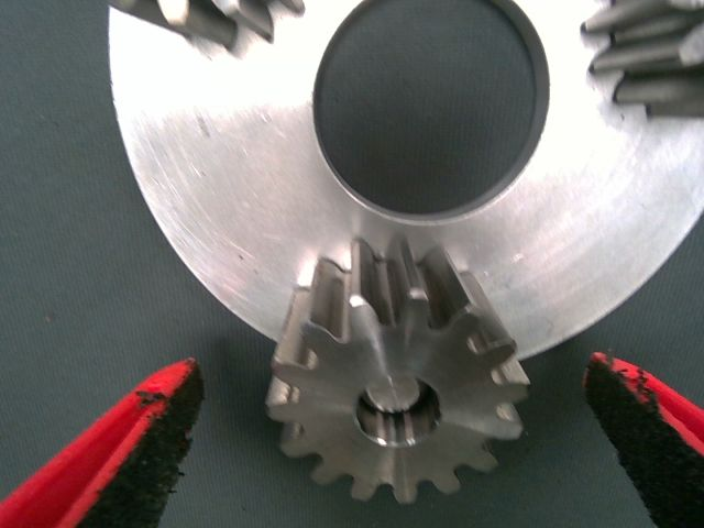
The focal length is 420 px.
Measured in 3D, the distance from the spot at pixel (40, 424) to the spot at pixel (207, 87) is 119 mm.
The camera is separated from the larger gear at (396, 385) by 86 mm.
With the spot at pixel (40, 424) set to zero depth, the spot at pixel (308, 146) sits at -36 mm.
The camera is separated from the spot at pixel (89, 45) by 94 mm.
